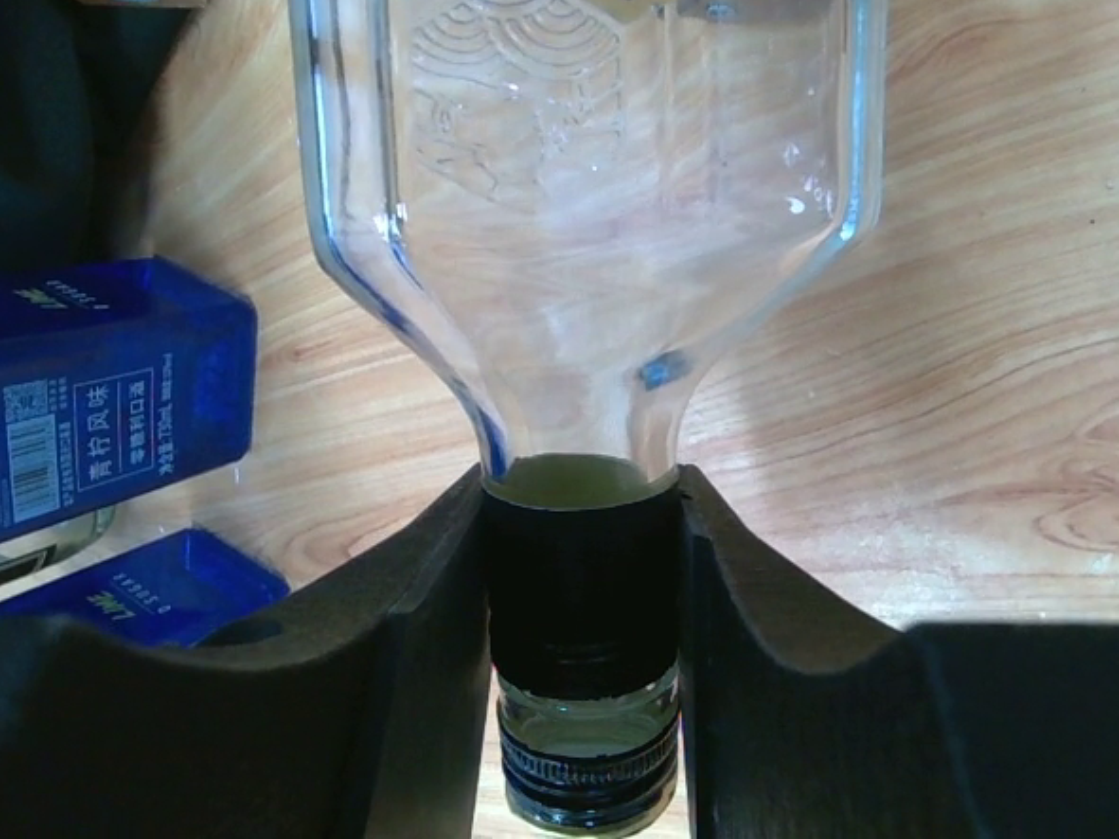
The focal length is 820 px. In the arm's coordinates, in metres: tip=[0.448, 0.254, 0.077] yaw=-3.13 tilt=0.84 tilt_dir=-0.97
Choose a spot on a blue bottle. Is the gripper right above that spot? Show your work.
Blue bottle: at (40, 392)
Where the gripper would land: (712, 425)
Offset right in the image: about -0.161 m
Offset up in the image: about 0.002 m
Image right, in the arm's axes = (cos(yaw), sin(yaw)) = (cos(-3.13), sin(-3.13)) = (-1.000, -0.012)
Image up, in the arm's axes = (-sin(yaw), cos(yaw)) = (0.012, -1.000)
Move = offset right * image right + offset up * image up = -0.161 * (-1.000, -0.012) + 0.002 * (0.012, -1.000) = (0.161, 0.000) m
Target = tip + move = (0.448, 0.254) + (0.161, 0.000) = (0.609, 0.254) m
Length of the move = sqrt(0.161^2 + 0.000^2) = 0.161 m
Lined up (within 0.02 m)? 0.161 >= 0.02, so no
